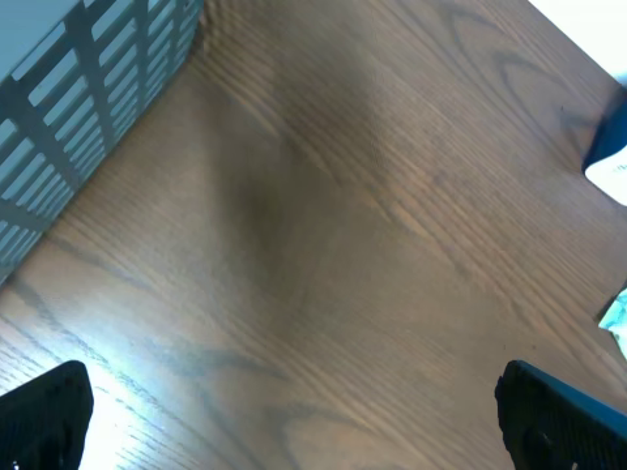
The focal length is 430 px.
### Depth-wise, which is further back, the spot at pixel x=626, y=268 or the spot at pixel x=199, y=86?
The spot at pixel x=626, y=268.

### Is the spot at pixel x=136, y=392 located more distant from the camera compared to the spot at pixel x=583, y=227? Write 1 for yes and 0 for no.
0

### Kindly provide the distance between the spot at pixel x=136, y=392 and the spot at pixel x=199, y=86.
27.5 centimetres.

